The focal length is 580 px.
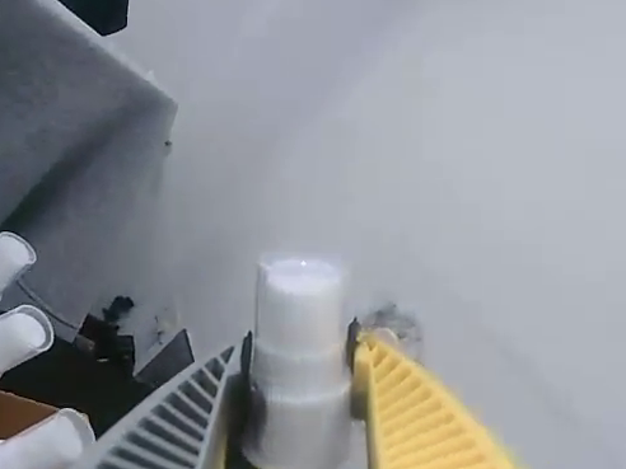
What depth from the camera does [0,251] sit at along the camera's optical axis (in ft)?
0.781

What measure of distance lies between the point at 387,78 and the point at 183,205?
0.644 m

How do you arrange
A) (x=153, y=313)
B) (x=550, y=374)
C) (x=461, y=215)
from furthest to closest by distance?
(x=153, y=313) → (x=461, y=215) → (x=550, y=374)

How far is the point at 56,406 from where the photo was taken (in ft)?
1.402

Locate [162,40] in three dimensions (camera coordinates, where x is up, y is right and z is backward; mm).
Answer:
(486, -376, -1476)

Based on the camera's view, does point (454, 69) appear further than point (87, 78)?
Yes

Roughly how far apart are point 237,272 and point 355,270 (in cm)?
34.2

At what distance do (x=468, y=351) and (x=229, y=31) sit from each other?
1030 millimetres

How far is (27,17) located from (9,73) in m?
0.050

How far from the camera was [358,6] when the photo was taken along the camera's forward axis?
1.314 meters

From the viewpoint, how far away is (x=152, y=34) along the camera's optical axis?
146.9cm

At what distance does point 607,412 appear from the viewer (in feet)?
2.367

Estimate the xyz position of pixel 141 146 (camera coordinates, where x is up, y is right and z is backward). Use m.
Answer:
(0.090, -0.176, -0.603)

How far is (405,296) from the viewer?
0.991 meters

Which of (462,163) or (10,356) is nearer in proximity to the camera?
(10,356)

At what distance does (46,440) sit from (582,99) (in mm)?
909

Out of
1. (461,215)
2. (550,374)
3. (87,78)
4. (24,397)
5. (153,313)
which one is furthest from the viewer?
(153,313)

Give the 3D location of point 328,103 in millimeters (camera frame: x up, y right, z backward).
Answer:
(287, 35, -1277)

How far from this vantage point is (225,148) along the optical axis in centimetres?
147.2

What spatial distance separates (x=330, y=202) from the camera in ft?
3.881

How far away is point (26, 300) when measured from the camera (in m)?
0.591

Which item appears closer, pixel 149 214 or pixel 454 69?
pixel 454 69

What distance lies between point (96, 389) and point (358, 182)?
759 mm
